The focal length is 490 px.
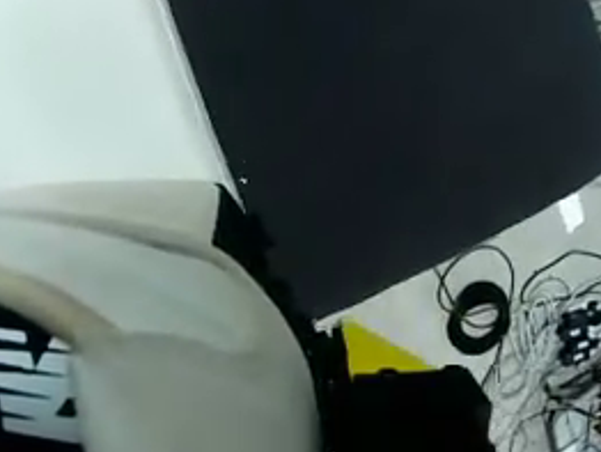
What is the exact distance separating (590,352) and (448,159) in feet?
4.214

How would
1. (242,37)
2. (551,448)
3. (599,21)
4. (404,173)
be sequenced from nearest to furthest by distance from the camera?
(242,37), (404,173), (599,21), (551,448)

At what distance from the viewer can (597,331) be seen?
1277 millimetres

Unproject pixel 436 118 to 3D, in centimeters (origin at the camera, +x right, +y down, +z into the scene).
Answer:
(11.0, -8.4, 36.9)

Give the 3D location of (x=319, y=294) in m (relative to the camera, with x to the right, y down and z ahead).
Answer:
(0.015, 0.053, 0.366)

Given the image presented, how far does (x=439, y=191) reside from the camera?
375mm

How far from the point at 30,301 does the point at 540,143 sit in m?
0.416

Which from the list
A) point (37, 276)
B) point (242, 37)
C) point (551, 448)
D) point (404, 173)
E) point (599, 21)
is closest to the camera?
point (37, 276)

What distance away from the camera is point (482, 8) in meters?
0.367

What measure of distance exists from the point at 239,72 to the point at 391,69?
0.387 feet

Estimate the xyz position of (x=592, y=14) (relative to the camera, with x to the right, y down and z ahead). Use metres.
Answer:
(0.301, -0.202, 0.391)

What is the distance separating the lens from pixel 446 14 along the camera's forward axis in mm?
362

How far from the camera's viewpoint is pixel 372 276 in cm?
37.2

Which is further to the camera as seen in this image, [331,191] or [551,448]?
[551,448]

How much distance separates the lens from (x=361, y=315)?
1.196m

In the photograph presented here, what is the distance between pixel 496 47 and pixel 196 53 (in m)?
0.253

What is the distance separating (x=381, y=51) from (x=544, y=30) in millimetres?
171

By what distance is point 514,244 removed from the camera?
4.109 ft

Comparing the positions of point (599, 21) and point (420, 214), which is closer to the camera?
point (420, 214)

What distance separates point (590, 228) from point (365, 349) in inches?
58.18

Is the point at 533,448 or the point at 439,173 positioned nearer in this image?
the point at 439,173

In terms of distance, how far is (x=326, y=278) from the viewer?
14.38 inches

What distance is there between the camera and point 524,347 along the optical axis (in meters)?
1.289
